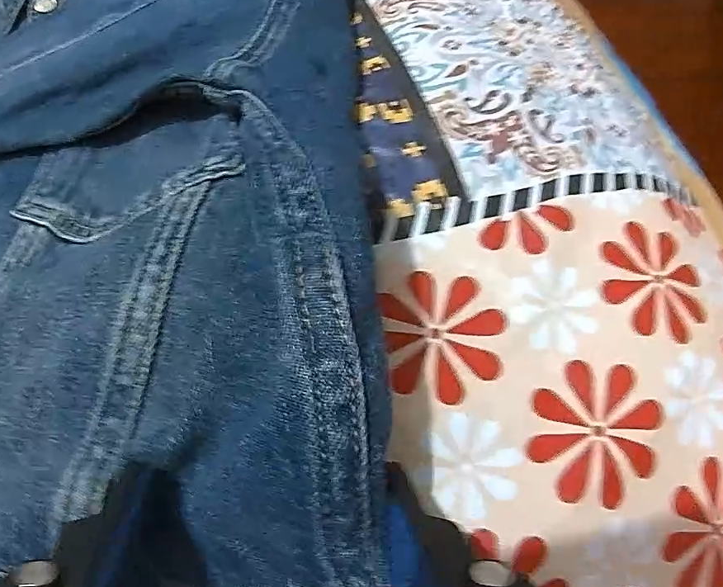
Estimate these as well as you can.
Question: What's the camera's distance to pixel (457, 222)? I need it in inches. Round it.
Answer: Around 6 inches.

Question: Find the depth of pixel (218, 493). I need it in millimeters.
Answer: Around 102 millimeters.

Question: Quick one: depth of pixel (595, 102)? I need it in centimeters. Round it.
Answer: Around 18 centimeters.

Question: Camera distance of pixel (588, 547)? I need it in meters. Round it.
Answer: Around 0.10 meters.

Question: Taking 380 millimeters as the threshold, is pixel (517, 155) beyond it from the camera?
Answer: No.

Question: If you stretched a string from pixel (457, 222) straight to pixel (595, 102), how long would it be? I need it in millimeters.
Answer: Around 94 millimeters.

